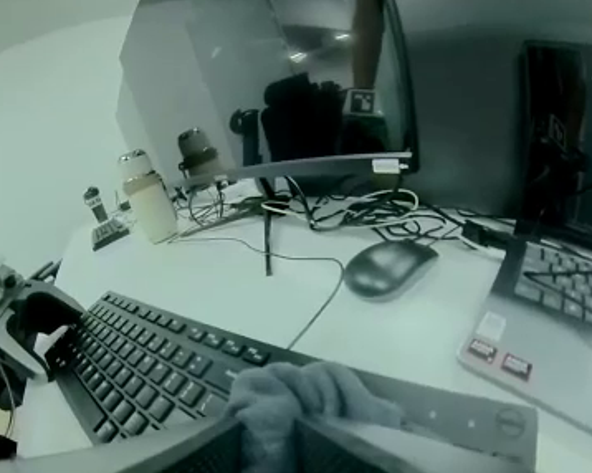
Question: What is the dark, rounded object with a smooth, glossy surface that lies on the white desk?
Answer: It is a computer mouse.

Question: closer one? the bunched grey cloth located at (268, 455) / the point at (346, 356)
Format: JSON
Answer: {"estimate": "bunched grey cloth located at (268, 455)"}

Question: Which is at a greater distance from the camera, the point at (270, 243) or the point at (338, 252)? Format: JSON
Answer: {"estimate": "point at (270, 243)"}

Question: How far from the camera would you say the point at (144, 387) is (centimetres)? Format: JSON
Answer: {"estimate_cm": 13.6}

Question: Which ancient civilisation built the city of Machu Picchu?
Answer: The Inca civilisation

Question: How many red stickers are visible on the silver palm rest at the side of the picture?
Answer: There are two red stickers.

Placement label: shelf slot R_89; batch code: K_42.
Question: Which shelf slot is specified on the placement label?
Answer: R_89

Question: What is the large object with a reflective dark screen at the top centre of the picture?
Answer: A computer monitor

